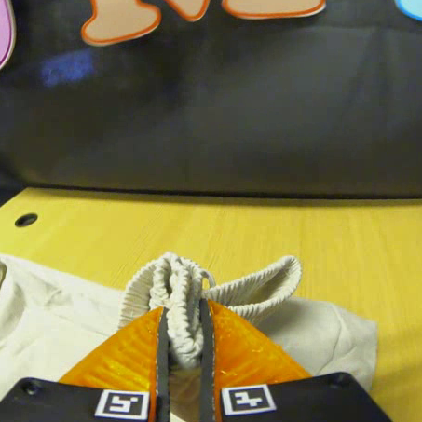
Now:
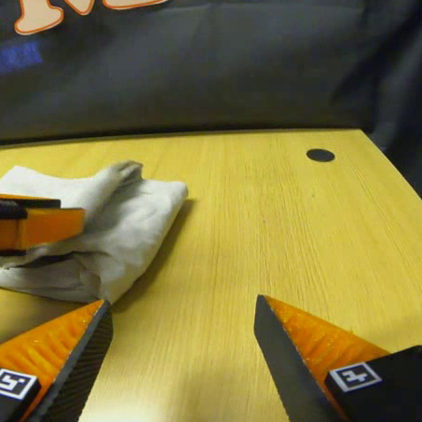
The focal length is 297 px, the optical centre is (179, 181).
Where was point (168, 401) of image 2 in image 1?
out of view
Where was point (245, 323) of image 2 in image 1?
out of view
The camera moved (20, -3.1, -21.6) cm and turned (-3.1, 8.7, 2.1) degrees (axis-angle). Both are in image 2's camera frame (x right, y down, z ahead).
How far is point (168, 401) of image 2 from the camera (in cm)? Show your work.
In image 1: out of view, so can't triangulate
Estimated depth ≈ 18.8 cm
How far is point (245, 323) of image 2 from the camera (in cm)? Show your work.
In image 1: out of view, so can't triangulate
Estimated depth ≈ 25.3 cm
